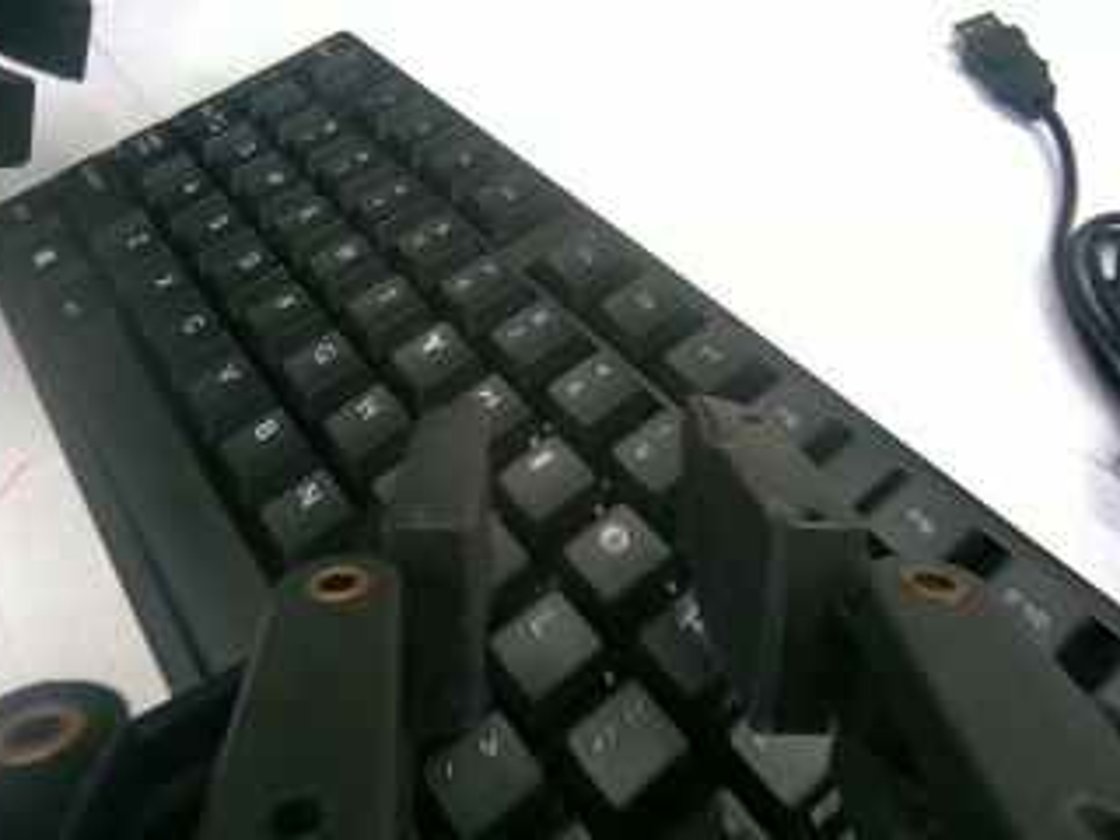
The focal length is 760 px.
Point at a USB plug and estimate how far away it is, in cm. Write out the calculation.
Pixel: (999, 57)
Edges: (985, 83), (1027, 46)
Size in pixels = √((1027 - 985)² + (83 - 46)²) = 56 px
Physical size ≈ 1.5 cm
Distance from the camera = focal length × physical size / size in pixels = 760 × 1.5 / 56 = 20.4 cm
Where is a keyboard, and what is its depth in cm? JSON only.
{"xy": [295, 271], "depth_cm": 18.2}
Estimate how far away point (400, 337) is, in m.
0.164
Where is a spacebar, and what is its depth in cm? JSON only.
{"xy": [180, 540], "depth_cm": 14.1}
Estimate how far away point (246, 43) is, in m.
0.273
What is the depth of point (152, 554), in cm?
14.1
